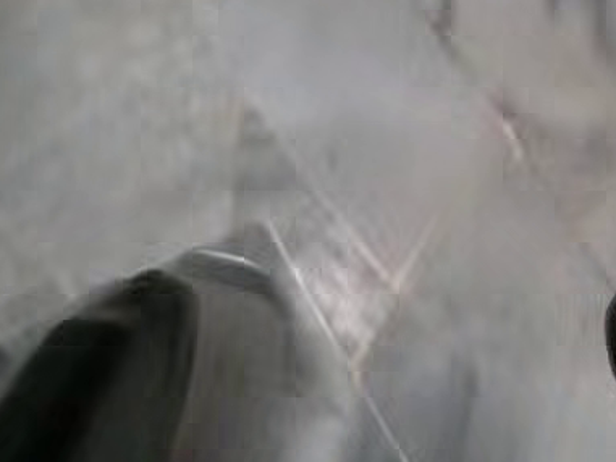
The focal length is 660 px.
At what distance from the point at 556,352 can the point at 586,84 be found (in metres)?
0.283

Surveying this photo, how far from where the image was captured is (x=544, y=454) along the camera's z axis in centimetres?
62.5

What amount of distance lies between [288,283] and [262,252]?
1.56 inches

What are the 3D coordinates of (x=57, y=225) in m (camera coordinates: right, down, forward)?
(-0.243, -0.004, 0.649)

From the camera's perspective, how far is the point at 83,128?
0.660 metres

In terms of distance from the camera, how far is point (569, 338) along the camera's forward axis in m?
0.640

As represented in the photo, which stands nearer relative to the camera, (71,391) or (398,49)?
(71,391)

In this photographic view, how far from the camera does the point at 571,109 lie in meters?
0.672

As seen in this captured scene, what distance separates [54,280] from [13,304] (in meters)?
0.044

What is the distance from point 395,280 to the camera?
644 mm

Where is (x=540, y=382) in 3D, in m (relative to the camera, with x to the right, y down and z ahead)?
(0.233, 0.152, 0.634)

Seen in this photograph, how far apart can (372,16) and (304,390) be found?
0.386 meters

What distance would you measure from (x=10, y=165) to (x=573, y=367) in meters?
0.591

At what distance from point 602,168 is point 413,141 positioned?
0.201 metres

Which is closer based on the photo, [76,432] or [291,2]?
[76,432]

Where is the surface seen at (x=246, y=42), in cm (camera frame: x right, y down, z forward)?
(-6.2, -19.0, 67.4)

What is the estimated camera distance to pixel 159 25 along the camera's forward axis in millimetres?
674

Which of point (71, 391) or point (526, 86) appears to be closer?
point (71, 391)

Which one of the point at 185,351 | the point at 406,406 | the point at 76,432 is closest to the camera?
the point at 76,432

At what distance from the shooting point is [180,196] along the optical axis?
654mm

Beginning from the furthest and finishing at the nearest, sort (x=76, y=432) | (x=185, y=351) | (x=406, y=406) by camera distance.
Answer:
(x=406, y=406), (x=185, y=351), (x=76, y=432)

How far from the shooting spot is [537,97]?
673 mm

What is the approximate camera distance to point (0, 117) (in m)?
0.660
